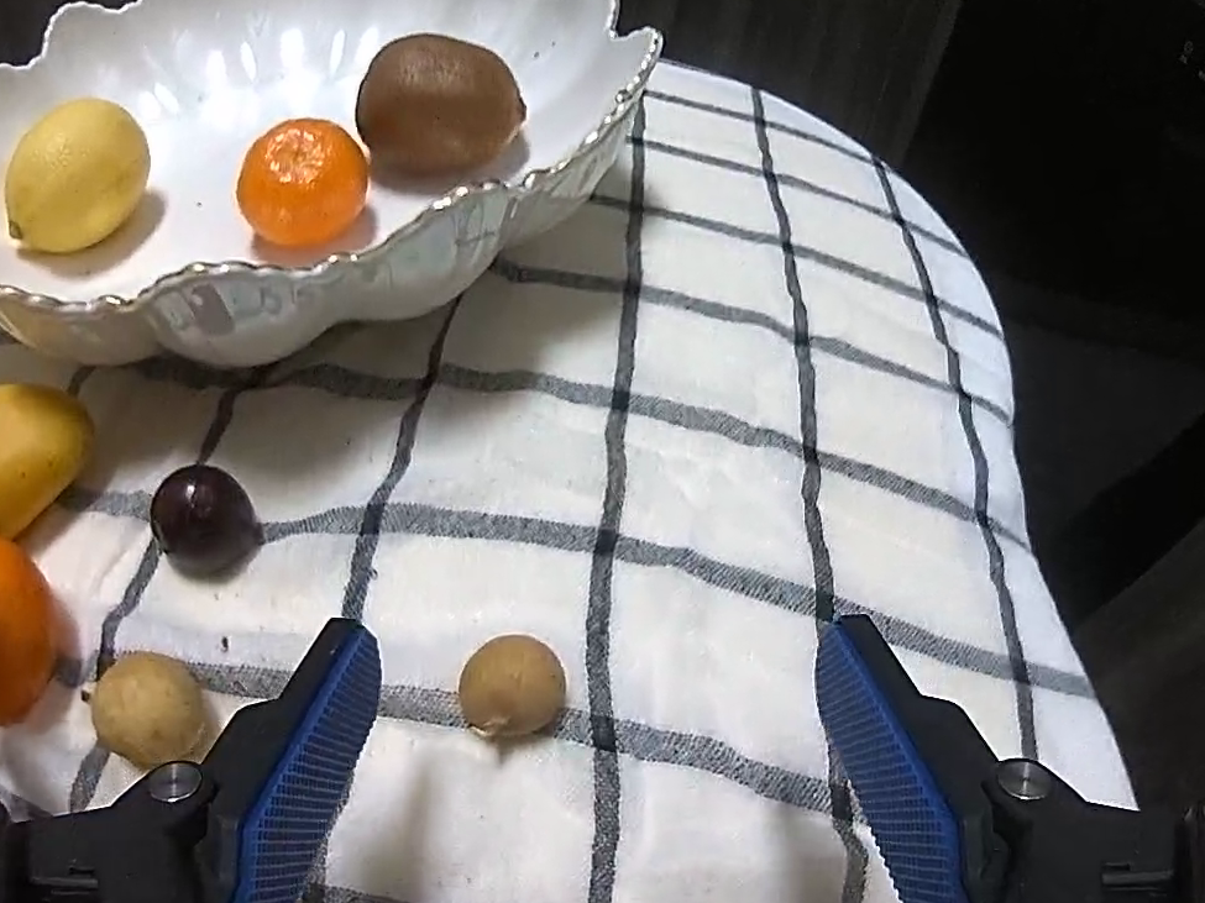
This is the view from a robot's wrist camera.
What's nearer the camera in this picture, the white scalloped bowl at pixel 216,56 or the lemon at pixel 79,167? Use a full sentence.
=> Of the white scalloped bowl at pixel 216,56 and the lemon at pixel 79,167, nearest the camera position is the lemon.
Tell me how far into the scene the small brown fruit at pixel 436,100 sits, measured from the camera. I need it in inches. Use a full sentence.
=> From the viewpoint of this photo, the small brown fruit at pixel 436,100 is 9.9 inches away.
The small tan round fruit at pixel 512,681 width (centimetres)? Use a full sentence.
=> The real width of the small tan round fruit at pixel 512,681 is roughly 2.3 centimetres.
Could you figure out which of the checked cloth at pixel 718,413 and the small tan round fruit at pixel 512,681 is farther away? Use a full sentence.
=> Between the checked cloth at pixel 718,413 and the small tan round fruit at pixel 512,681, the more distant from the lens is the checked cloth.
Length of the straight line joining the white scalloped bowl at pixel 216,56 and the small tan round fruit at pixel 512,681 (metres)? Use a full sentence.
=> The segment joining the white scalloped bowl at pixel 216,56 and the small tan round fruit at pixel 512,681 has a length of 0.334 metres.
